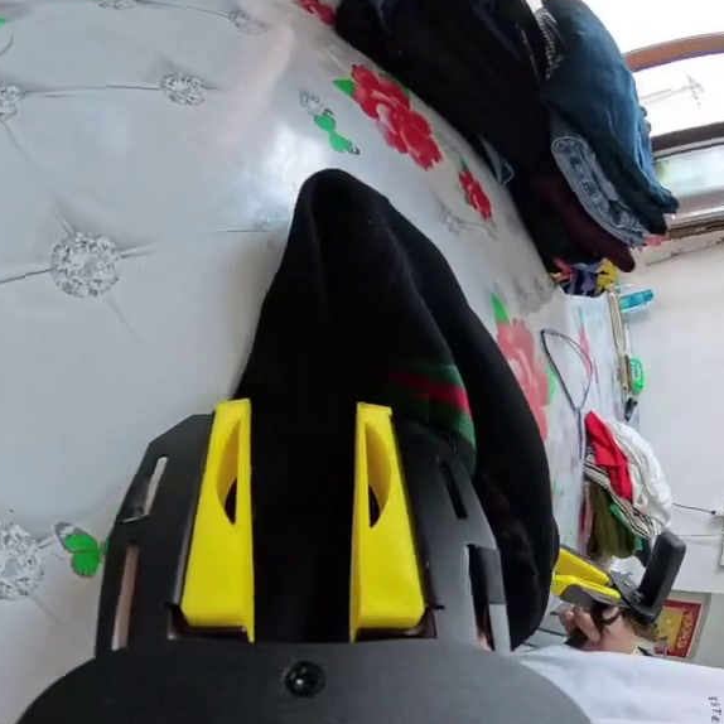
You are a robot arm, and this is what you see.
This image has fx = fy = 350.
The surface at (x=276, y=211) is how far from the camera, in inches? Leave out the unit.
=> 8.6
The surface at (x=486, y=212) is how far from the camera, in inches? Leave out the unit.
=> 19.0
The surface at (x=572, y=344) is how far from the camera, in inches? Leave out the unit.
=> 28.9
The surface at (x=524, y=289) is how far from the camera, in inches? Leave out the unit.
=> 21.0
The surface at (x=93, y=384) is how far from the camera, in inches? Leave out the unit.
=> 5.0
The surface at (x=628, y=394) is how far from the camera, in inches? Leave out the unit.
=> 64.0
The surface at (x=346, y=96) is how far from the camera, in inches? Leave out the unit.
=> 12.1
In the actual world, the surface at (x=572, y=344) is how far from the surface at (x=276, y=211), in inches? Leave out the unit.
=> 29.1
